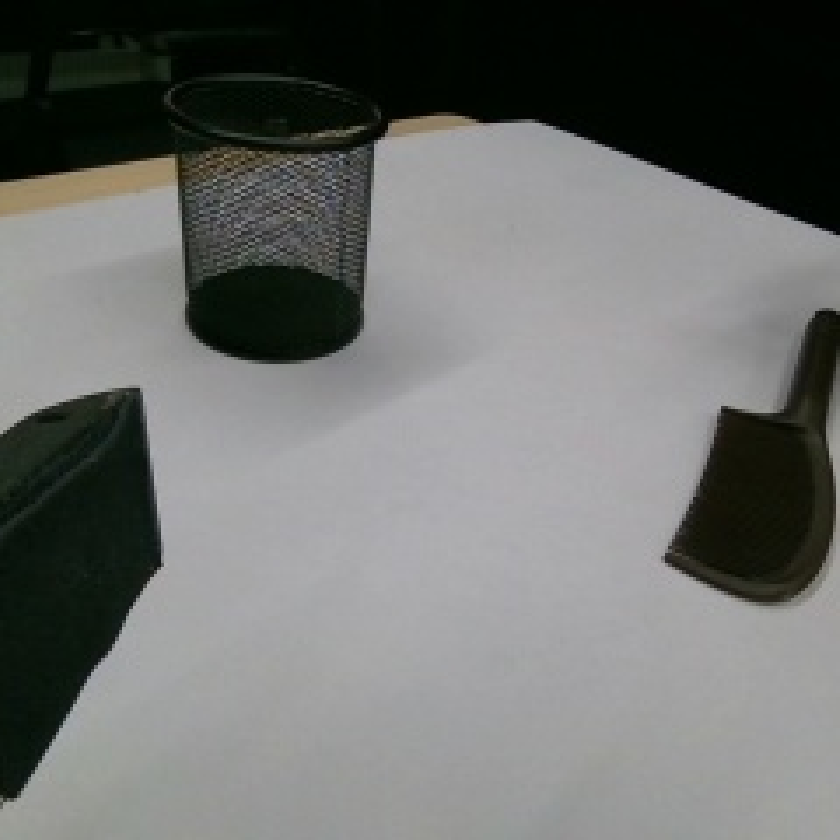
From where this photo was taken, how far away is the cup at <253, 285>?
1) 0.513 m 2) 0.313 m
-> 2
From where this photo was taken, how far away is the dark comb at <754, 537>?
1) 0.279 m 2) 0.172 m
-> 1
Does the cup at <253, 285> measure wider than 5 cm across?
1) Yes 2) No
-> 1
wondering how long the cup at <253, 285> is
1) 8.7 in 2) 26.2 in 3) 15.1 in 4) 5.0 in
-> 4
